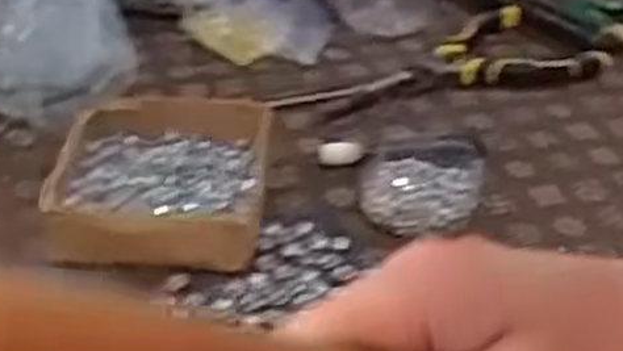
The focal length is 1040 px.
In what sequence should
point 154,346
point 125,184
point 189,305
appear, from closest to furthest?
1. point 154,346
2. point 189,305
3. point 125,184

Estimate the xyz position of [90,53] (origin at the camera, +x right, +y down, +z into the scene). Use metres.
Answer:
(-0.165, -0.091, 0.771)

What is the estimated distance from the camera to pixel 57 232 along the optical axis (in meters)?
0.607

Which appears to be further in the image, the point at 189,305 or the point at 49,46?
the point at 49,46

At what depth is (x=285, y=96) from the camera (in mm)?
790

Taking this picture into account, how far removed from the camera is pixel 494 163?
71.0 cm

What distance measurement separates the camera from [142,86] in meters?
0.808

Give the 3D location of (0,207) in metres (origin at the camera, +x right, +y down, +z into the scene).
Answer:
(-0.195, 0.020, 0.648)

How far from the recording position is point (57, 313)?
218 mm

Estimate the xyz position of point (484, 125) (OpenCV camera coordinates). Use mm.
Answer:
(125, -36, 763)

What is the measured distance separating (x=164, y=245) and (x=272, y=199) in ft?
0.328

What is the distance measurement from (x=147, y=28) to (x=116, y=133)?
0.199 meters

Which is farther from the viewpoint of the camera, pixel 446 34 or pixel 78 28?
pixel 446 34

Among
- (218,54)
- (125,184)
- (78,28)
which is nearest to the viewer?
(125,184)

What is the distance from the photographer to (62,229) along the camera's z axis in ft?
1.983

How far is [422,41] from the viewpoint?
2.833 ft

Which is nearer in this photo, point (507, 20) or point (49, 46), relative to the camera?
point (49, 46)

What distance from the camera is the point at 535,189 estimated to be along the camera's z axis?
688mm

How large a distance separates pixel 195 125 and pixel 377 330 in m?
0.459

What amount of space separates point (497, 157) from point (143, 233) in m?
0.258

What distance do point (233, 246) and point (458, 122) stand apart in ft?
0.775

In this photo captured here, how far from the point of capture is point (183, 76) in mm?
814

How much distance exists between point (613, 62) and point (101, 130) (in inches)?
15.95
